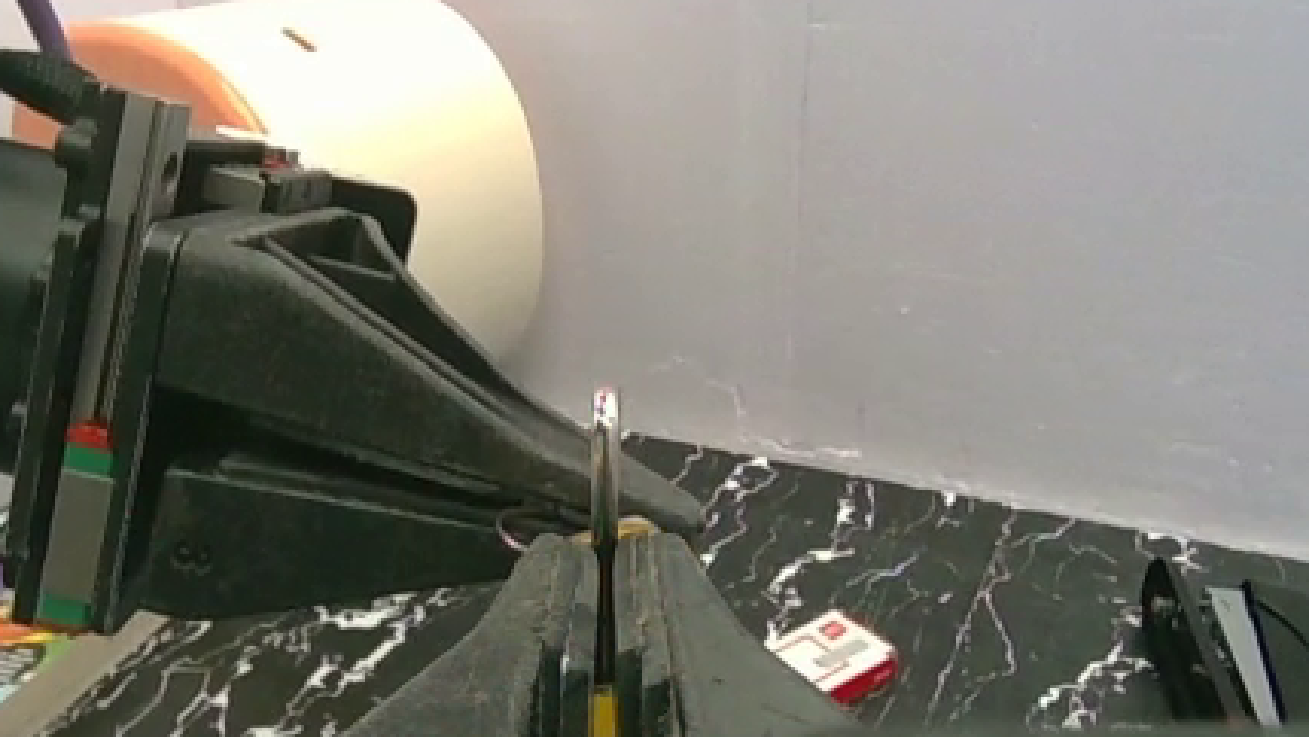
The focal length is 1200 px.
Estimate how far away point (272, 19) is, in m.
0.57
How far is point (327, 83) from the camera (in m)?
0.55
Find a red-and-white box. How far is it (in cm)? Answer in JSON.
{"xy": [835, 653], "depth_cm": 50.1}
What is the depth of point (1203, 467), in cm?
58.1
